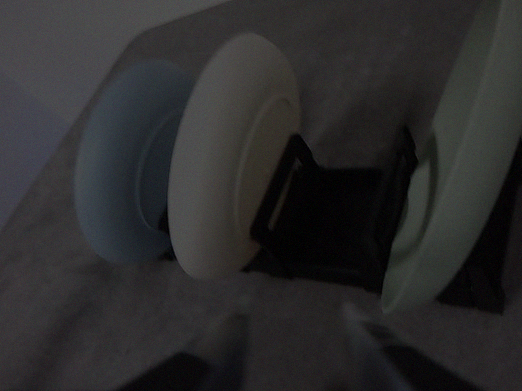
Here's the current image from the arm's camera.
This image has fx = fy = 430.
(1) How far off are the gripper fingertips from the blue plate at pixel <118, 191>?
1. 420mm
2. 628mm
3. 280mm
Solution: 3. 280mm
